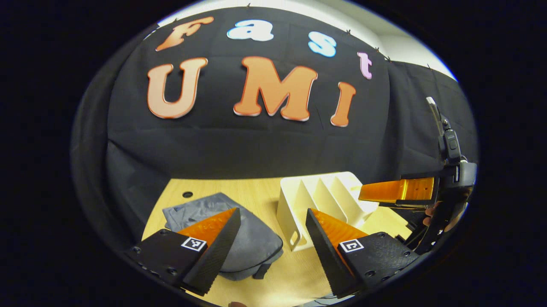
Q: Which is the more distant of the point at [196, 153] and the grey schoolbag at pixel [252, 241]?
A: the point at [196, 153]
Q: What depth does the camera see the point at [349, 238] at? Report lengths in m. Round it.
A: 0.07 metres
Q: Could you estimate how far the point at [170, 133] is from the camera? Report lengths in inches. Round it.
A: 19 inches
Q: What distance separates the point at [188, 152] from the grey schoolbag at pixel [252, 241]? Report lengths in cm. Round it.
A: 53 centimetres
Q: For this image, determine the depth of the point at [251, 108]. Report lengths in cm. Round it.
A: 55 centimetres
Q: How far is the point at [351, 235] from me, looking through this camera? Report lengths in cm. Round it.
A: 8 centimetres
